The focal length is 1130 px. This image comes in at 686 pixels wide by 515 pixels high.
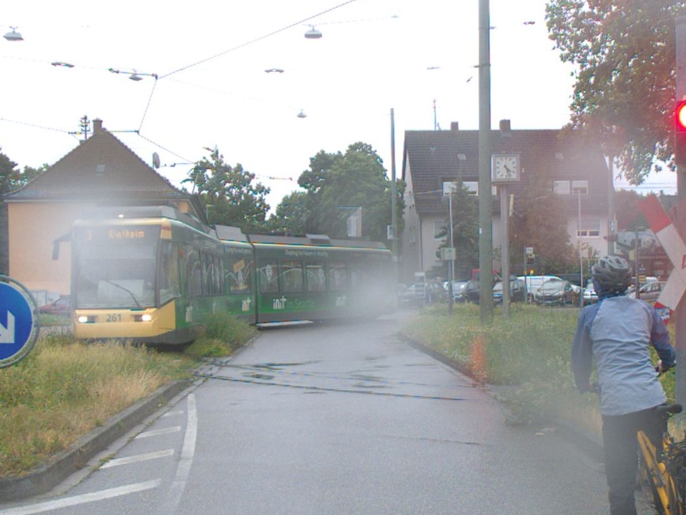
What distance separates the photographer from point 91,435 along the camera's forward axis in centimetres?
1063

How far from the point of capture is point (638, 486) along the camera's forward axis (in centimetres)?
586

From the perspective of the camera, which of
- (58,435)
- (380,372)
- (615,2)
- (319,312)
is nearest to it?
(615,2)

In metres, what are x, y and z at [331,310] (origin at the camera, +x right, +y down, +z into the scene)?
(-0.45, 2.00, 44.71)

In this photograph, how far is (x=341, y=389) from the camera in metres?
16.4

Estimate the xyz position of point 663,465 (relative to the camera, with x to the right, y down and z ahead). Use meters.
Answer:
(1.76, 1.09, 6.11)

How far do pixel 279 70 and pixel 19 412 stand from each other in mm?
14265

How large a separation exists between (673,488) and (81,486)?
15.1 ft

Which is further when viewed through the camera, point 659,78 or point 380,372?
point 659,78

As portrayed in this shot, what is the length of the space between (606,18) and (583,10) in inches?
8.7

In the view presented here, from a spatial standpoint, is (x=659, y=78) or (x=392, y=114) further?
(x=392, y=114)

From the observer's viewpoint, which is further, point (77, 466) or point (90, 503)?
point (77, 466)

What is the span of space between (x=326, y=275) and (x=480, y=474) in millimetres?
35589

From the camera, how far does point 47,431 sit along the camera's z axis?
10.5 m

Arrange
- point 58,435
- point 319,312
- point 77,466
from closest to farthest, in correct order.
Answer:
1. point 77,466
2. point 58,435
3. point 319,312

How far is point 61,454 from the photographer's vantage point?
9.12 meters

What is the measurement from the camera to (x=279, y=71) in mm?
24123

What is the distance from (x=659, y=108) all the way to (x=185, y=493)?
27664 millimetres

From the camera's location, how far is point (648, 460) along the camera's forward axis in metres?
5.83

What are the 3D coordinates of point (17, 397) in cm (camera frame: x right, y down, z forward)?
(-360, 147, 1253)

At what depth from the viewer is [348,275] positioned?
46.1m

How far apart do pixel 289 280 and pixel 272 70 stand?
714 inches

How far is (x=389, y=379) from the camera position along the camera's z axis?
58.8 feet
